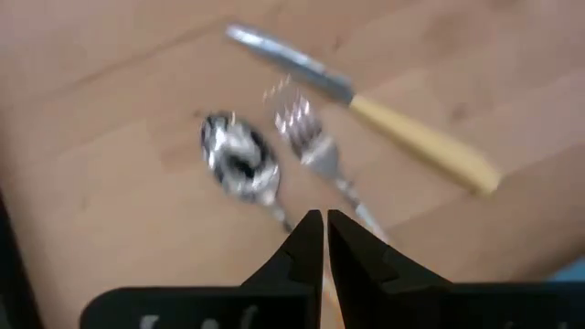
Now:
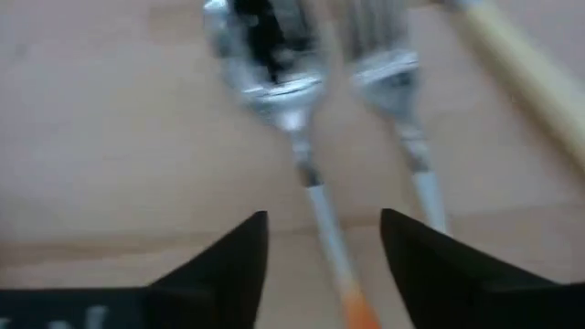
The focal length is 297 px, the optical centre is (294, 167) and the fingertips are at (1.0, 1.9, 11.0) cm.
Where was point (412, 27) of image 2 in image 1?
[325, 121]
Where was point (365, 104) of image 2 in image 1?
[311, 175]
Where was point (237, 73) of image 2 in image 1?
[228, 183]
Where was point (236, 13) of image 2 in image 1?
[222, 151]
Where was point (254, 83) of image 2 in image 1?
[239, 186]
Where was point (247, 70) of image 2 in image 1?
[233, 179]
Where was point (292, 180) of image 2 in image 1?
[278, 234]
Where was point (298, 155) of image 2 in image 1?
[278, 218]
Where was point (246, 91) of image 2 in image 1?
[236, 191]
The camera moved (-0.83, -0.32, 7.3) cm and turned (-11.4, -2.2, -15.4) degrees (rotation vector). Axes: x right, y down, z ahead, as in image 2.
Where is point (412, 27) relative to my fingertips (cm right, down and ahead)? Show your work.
Match in image 1: (325, 121)
Lens distortion: small
Without the rotation = (325, 121) rotated by (11.4, 2.2, 15.4) degrees = (358, 70)
Disparity in x = 358 − 412 = -54 px
Pixels from centre = 358 − 294 = 64 px
Depth = (focal length × move right − pixels from centre × move ahead) ÷ disparity = (297 × (-0.83) − 64 × 7.3) ÷ (-54) = (-246.51 − 467.2) ÷ (-54) = -713.71 ÷ (-54) = 13.2 cm
Right of the camera = (x − centre x) × depth ÷ focal length = (412 − 294) × 13.2 ÷ 297 = 5.2 cm
Down from the camera = (y − centre y) × depth ÷ focal length = (27 − 167) × 13.2 ÷ 297 = -6.2 cm
From the fingertips = (right, down, depth) − fingertips = (5.2, -6.2, 13.2) − (1.0, 1.9, 11.0) = (4.2, -8.1, 2.2) cm
Would closing now pinch that exact spot? no
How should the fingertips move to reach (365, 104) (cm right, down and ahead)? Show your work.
Match in image 1: (311, 175)
Lens distortion: small
Without the rotation = (311, 175) rotated by (11.4, 2.2, 15.4) degrees = (328, 122)
Disparity in x = 328 − 365 = -37 px
Pixels from centre = 328 − 294 = 34 px
Depth = (focal length × move right − pixels from centre × move ahead) ÷ disparity = (297 × (-0.83) − 34 × 7.3) ÷ (-37) = (-246.51 − 248.2) ÷ (-37) = -494.71 ÷ (-37) = 13.4 cm
Right of the camera = (x − centre x) × depth ÷ focal length = (365 − 294) × 13.4 ÷ 297 = 3.2 cm
Down from the camera = (y − centre y) × depth ÷ focal length = (104 − 167) × 13.4 ÷ 297 = -2.8 cm
From the fingertips = (right, down, depth) − fingertips = (3.2, -2.8, 13.4) − (1.0, 1.9, 11.0) = (2.2, -4.7, 2.4) cm
Would closing now pinch that exact spot? no
